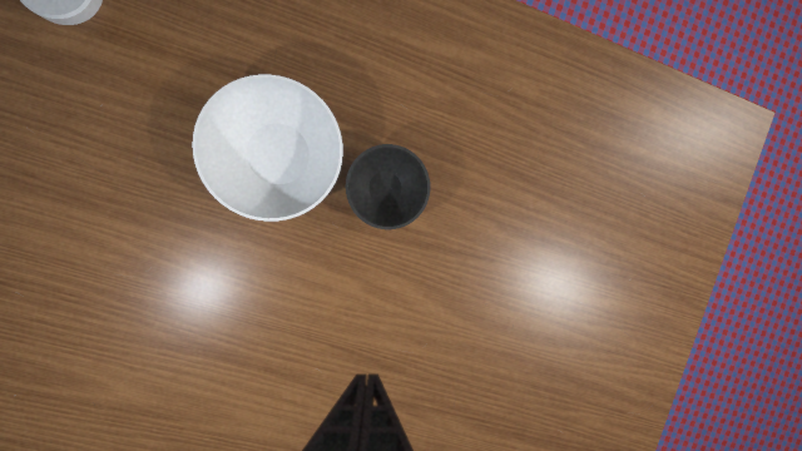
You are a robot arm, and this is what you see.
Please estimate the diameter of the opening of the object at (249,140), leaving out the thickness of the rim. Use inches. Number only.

6.5

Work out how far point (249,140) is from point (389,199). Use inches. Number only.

7.9

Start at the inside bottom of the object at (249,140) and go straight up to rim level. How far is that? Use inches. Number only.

2.3

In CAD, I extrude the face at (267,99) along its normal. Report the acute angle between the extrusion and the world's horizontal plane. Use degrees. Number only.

46

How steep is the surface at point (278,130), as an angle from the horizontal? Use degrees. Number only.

0

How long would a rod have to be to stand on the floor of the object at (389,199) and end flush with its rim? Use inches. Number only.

1.8

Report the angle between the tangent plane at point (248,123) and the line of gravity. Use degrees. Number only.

59

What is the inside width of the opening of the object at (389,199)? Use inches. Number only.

4.0

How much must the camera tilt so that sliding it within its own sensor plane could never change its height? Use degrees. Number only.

9

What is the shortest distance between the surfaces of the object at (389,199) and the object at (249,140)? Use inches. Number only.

0.4

